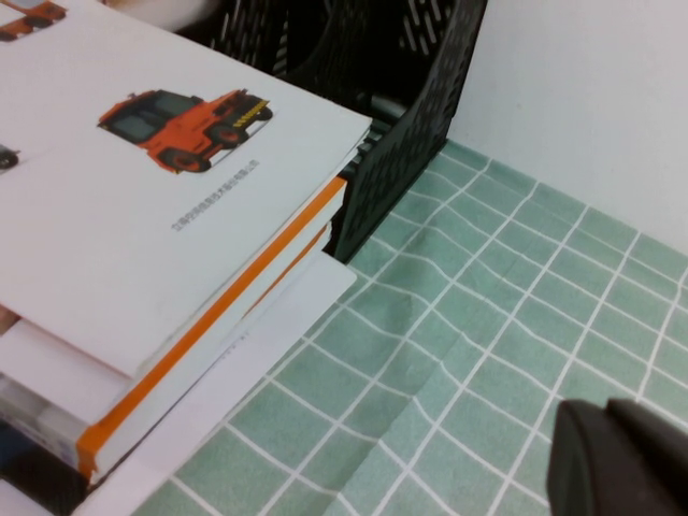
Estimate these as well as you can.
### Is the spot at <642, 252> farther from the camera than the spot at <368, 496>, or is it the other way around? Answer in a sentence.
The spot at <642, 252> sits farther back.

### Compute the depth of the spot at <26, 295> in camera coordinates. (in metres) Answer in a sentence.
I'd estimate 0.228 m.

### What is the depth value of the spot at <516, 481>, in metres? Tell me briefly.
0.353 m.

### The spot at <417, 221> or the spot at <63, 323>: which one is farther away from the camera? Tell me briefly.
Looks like the spot at <417, 221>.

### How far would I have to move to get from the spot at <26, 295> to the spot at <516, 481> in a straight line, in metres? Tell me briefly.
~0.262 m

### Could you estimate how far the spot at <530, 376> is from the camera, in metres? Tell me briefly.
0.410 m.

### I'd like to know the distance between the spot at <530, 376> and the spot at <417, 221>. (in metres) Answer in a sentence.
The distance is about 0.147 m.

